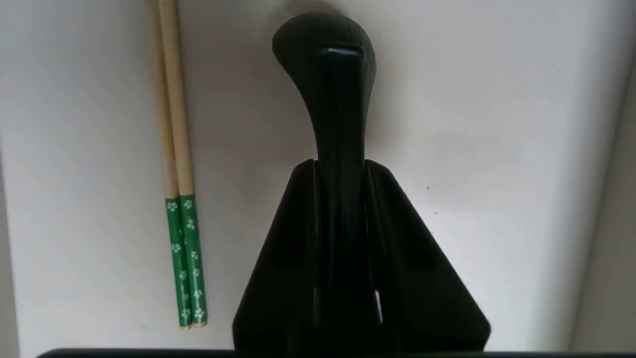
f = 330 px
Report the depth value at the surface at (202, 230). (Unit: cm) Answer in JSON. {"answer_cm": 18.4}
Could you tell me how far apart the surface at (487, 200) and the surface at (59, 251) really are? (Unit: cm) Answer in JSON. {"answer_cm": 24.4}
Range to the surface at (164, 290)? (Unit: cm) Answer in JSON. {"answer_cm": 18.9}
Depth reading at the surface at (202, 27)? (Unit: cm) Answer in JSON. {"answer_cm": 16.5}
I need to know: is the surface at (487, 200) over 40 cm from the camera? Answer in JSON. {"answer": false}
